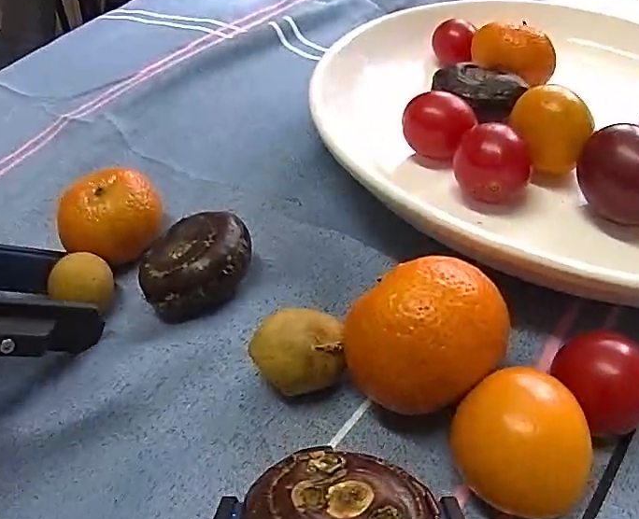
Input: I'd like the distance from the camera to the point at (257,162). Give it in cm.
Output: 26.2
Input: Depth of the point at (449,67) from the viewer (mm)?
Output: 255
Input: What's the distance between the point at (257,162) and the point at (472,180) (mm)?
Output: 102
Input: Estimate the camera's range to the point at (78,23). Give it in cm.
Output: 184.1
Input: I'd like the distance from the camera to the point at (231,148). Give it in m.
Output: 0.273
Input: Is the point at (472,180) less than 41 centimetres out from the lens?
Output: yes
